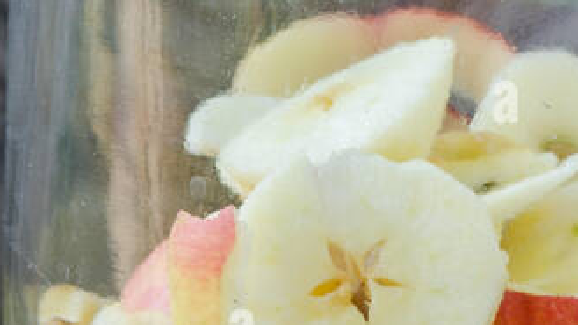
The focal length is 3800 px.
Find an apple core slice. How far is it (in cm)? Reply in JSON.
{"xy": [348, 116], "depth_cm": 82.8}
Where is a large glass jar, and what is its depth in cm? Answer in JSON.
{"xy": [394, 55], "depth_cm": 84.6}
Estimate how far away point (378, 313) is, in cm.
80.6
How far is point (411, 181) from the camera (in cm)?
80.8
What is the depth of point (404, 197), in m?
0.807
